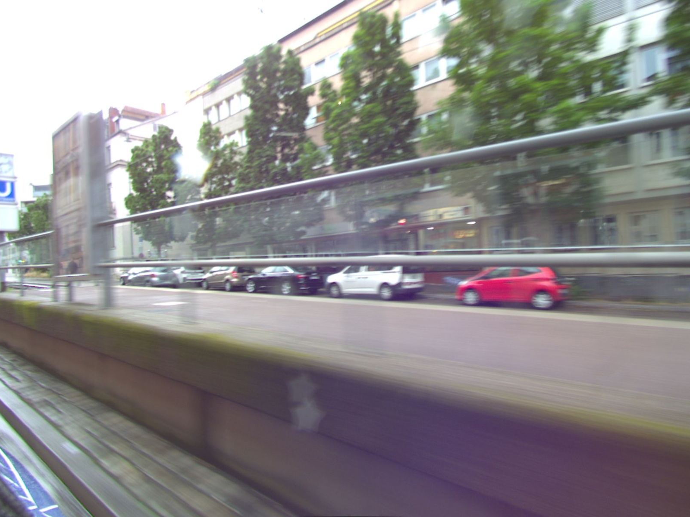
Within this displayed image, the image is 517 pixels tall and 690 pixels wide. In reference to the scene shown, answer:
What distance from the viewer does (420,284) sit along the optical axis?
1725cm

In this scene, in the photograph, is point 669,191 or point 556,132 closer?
point 556,132

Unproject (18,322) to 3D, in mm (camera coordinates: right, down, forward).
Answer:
(-4420, 837, 5948)

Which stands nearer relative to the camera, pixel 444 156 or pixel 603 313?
pixel 444 156

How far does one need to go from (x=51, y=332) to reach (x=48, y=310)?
814 mm

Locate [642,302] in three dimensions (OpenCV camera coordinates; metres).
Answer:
(9.24, 1.33, 13.12)

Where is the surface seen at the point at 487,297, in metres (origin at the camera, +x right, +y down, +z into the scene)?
(4.75, 1.24, 14.15)

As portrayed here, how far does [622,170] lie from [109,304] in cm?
1882

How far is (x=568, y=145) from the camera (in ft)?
4.83

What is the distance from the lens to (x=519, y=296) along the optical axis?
44.2 feet

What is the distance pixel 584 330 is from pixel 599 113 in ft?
25.8

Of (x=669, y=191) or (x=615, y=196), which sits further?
(x=615, y=196)

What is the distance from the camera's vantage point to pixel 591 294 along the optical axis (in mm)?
13995

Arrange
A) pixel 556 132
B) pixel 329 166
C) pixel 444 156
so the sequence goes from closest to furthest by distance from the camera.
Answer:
1. pixel 556 132
2. pixel 444 156
3. pixel 329 166

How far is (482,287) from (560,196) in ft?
12.9

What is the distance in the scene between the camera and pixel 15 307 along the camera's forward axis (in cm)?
615

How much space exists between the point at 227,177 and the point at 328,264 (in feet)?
108

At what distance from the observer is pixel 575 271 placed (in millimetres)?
18725

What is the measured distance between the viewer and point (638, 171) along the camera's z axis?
1666cm

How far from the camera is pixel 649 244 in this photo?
1.34m

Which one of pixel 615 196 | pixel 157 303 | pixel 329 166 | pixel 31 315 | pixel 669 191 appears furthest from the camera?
pixel 615 196

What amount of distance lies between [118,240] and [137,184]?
33.9 feet

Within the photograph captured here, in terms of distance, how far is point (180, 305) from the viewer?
4.94m
